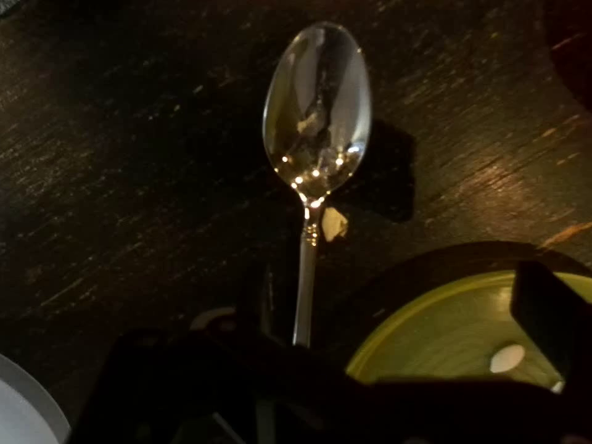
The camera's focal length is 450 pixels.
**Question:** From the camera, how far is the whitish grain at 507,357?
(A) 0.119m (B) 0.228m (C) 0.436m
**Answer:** (B) 0.228m

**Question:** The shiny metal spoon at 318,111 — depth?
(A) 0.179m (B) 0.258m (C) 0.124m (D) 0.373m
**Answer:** (A) 0.179m

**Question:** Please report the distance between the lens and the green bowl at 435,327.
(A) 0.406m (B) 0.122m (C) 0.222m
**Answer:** (C) 0.222m

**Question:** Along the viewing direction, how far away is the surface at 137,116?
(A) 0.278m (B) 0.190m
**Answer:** (B) 0.190m

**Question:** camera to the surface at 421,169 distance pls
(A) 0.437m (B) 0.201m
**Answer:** (B) 0.201m

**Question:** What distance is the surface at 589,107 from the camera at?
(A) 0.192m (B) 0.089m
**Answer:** (A) 0.192m

